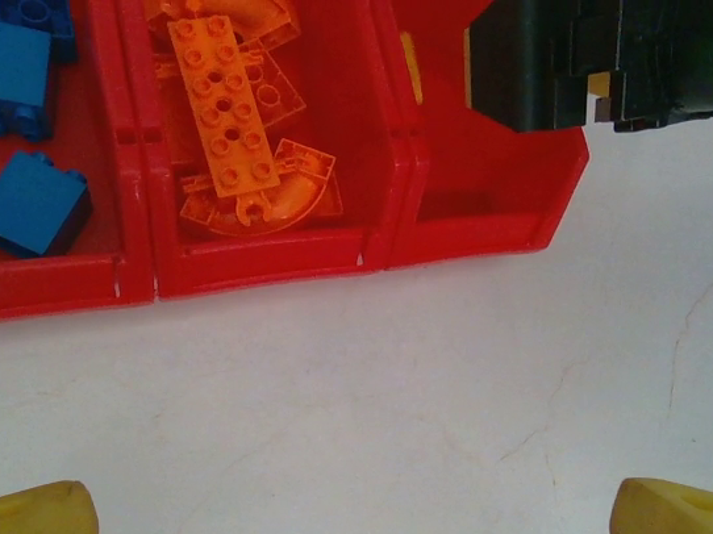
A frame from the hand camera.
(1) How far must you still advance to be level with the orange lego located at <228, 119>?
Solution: 20.0 cm.
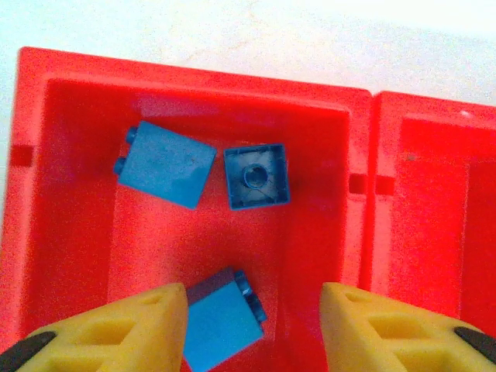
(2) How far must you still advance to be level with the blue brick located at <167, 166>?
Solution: 6.1 cm.
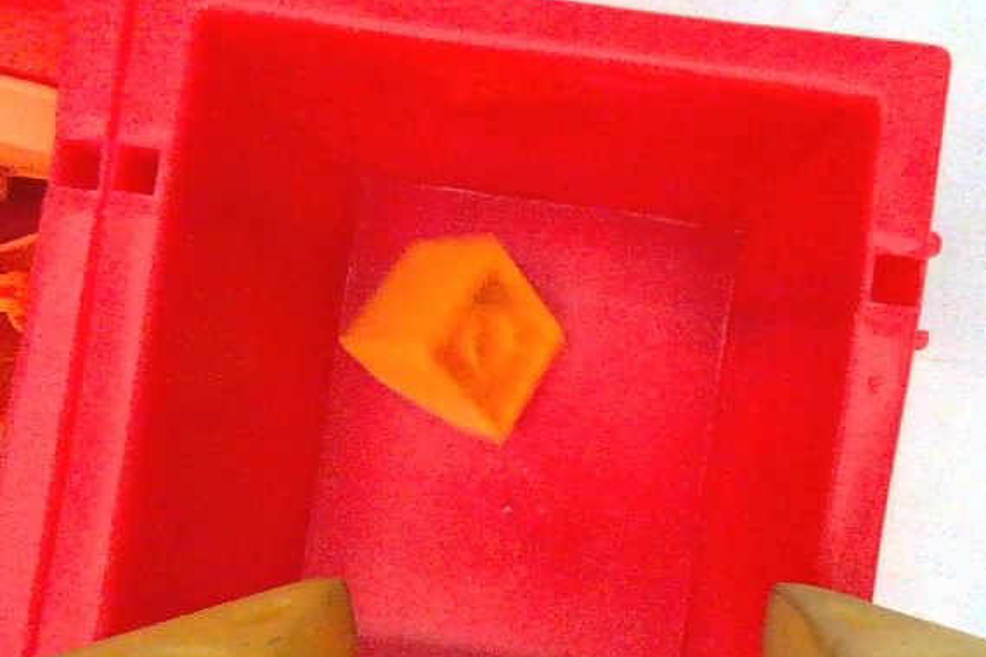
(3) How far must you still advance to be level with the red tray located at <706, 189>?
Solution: 7.7 cm.
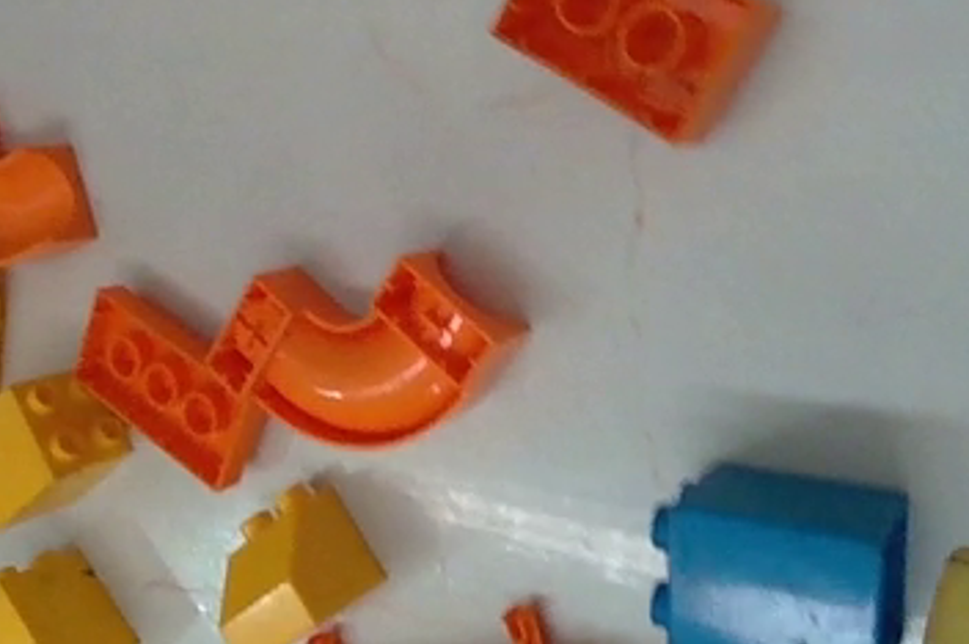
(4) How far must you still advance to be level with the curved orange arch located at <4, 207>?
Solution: 23.5 cm.
